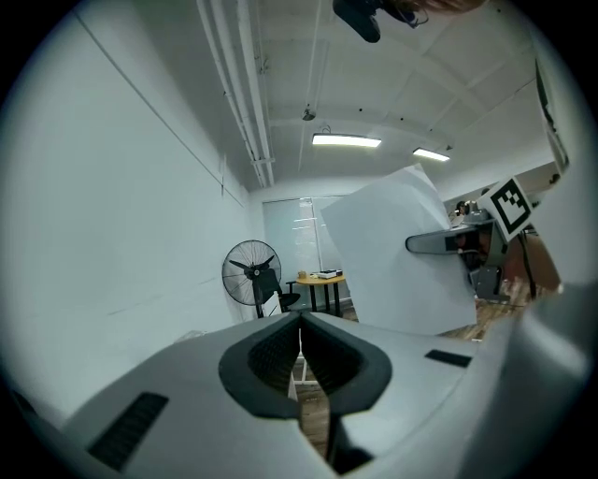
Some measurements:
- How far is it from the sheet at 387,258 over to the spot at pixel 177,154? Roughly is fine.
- 135 cm
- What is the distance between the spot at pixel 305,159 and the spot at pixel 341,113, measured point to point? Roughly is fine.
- 131 cm
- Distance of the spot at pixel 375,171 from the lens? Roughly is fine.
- 322 cm
